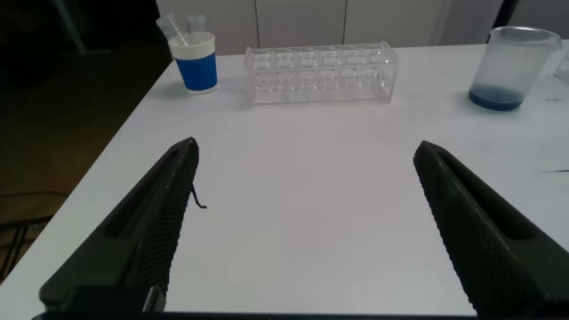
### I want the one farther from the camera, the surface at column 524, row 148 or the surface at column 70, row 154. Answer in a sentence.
The surface at column 70, row 154 lies farther out.

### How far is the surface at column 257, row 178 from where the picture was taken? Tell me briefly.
35.3 centimetres or so.

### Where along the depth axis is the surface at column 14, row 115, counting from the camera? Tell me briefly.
210.9 centimetres from the camera.

